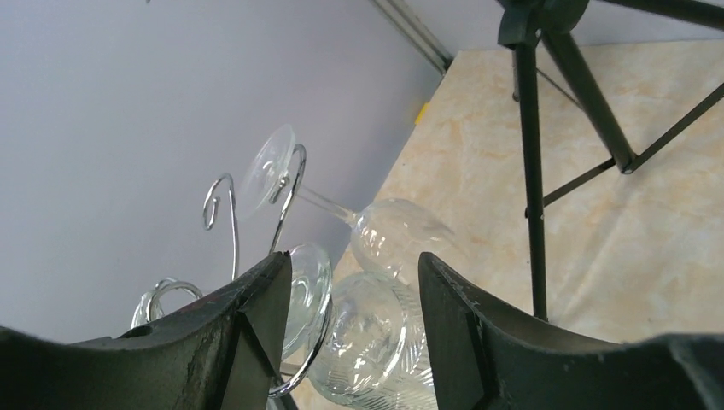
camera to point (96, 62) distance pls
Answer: 477 millimeters
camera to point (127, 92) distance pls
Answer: 505 millimeters
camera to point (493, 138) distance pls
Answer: 555 millimeters
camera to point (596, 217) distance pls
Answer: 408 millimeters
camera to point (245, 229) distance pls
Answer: 653 millimeters
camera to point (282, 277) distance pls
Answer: 126 millimeters
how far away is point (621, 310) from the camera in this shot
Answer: 357 millimeters
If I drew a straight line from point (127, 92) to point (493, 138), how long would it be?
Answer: 528 millimeters
